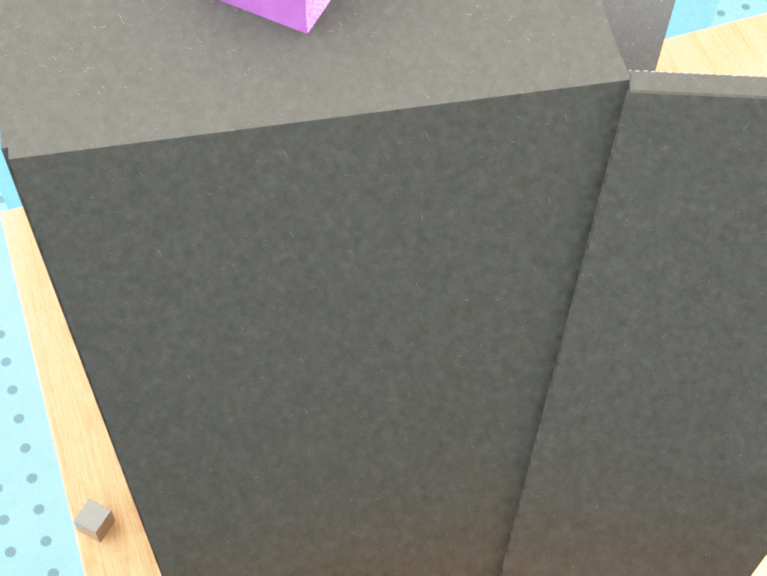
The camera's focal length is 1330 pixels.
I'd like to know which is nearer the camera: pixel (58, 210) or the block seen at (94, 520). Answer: Pixel (58, 210)
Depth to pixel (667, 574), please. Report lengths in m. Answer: 1.198 m
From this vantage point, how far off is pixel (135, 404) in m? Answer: 0.833 m
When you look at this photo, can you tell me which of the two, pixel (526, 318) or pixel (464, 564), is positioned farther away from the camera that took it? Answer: Pixel (464, 564)
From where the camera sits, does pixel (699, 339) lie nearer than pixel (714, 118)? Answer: No
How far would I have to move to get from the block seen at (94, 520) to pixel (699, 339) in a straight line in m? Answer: 0.645 m
